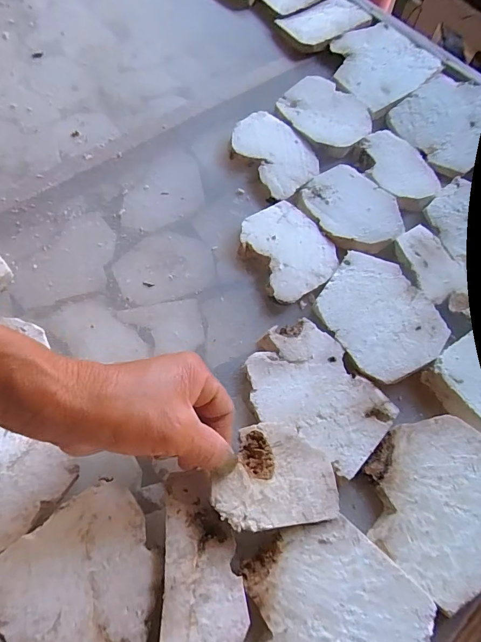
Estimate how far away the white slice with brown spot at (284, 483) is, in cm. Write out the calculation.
Edge pixels: (210, 487), (337, 487)
Actual size ≈ 8.5 cm
Size in the image = 337 - 210 = 127 px
Focal length ≈ 380 px
Depth = focal length × actual size / size in the image = 380 × 8.5 / 127 = 25.4 cm
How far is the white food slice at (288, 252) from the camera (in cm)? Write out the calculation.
Edge pixels: (266, 208), (315, 290)
Actual size ≈ 8.9 cm
Size in the image = √((315 - 266)² + (290 - 208)²) = 96 px
Depth = focal length × actual size / size in the image = 380 × 8.9 / 96 = 35.2 cm
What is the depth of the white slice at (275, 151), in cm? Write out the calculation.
Edge pixels: (241, 120), (300, 188)
Actual size ≈ 9.4 cm
Size in the image = √((300 - 241)² + (188 - 120)²) = 90 px
Depth = focal length × actual size / size in the image = 380 × 9.4 / 90 = 39.7 cm
